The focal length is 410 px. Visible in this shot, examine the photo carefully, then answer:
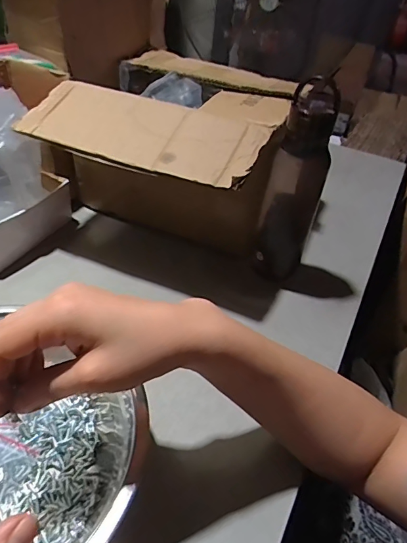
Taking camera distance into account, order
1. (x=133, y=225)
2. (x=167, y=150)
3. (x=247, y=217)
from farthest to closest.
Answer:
(x=133, y=225) > (x=247, y=217) > (x=167, y=150)

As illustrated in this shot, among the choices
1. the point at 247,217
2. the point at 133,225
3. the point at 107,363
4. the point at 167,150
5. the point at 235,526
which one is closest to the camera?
the point at 107,363

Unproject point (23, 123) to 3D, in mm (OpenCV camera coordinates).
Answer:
(-216, -177, 496)

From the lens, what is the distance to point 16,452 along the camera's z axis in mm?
336

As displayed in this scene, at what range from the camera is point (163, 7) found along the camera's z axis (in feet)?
3.667

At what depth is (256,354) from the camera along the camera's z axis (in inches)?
11.57

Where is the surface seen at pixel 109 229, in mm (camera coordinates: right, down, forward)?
(-141, -64, 620)

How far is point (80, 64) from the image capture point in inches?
22.32

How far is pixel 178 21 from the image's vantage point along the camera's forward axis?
2097 mm

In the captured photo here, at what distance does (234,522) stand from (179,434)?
0.087 m

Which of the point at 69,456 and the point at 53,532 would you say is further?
the point at 69,456

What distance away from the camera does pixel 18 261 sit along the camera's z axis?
549 mm

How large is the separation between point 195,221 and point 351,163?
0.415 m

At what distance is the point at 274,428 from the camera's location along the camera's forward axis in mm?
334

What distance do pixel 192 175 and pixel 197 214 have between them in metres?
0.160

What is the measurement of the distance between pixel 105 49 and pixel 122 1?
8.1 cm

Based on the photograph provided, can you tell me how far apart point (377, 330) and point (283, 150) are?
719mm

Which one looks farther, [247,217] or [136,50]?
[136,50]

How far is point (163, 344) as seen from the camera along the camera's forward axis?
249 mm

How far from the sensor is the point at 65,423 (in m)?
0.363

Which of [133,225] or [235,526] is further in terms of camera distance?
[133,225]

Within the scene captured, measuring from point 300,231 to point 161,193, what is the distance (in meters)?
0.210

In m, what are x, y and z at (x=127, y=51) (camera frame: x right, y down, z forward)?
(-0.124, -0.355, 0.667)
